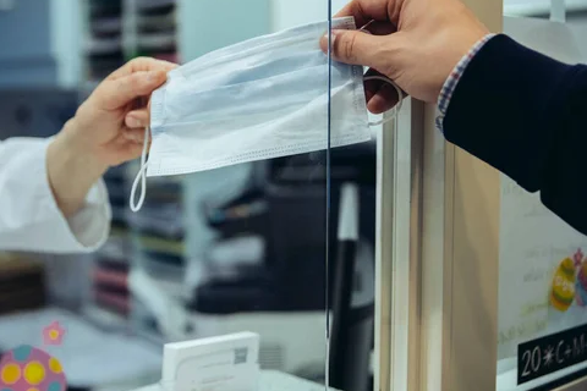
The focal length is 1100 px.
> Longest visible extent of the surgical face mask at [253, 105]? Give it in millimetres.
It measures roughly 171 mm.
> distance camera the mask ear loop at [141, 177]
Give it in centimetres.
It's roughly 95.9 cm from the lens.
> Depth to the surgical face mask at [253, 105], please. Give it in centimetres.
Around 83.2 cm.
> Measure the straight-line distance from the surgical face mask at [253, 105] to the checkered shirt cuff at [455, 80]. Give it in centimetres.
That's roughly 15.9 cm.
